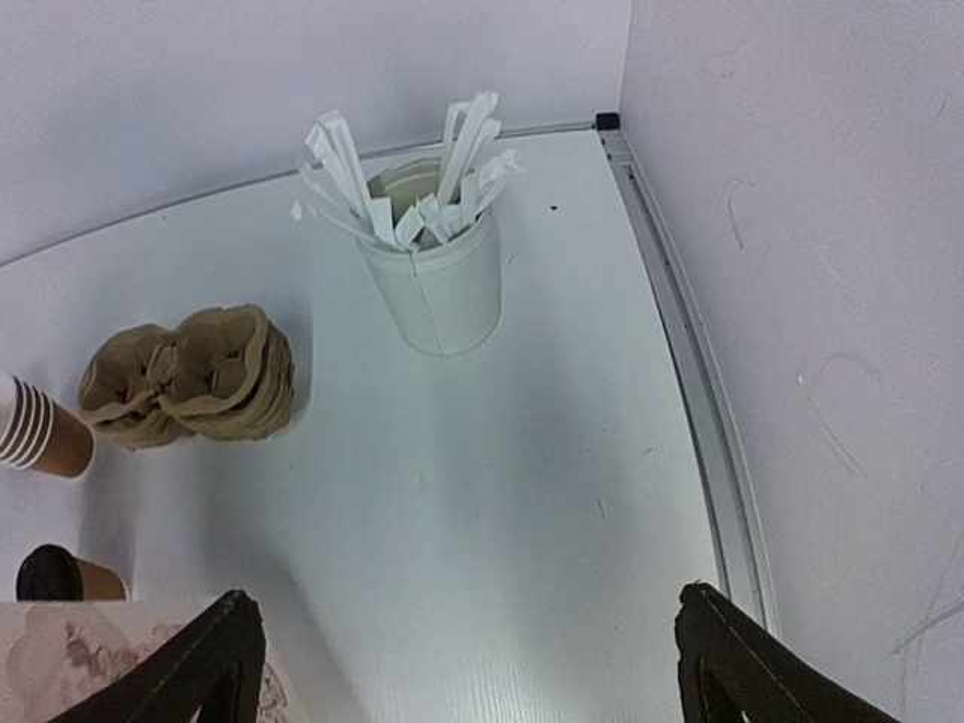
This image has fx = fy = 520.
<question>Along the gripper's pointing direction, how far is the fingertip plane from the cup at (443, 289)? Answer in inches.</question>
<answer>12.5 in more.</answer>
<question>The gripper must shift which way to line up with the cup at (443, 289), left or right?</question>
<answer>Left, that's it.</answer>
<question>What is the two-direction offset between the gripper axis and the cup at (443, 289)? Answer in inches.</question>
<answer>Go 0.7 in left and 1.5 in down.</answer>
